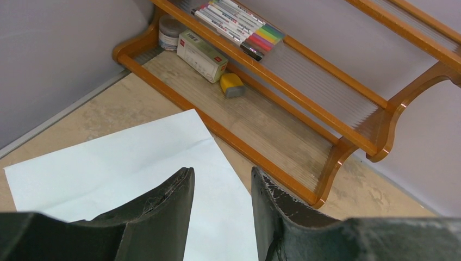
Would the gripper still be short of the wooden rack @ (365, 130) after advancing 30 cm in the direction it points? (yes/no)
No
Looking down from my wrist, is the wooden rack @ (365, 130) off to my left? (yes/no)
No
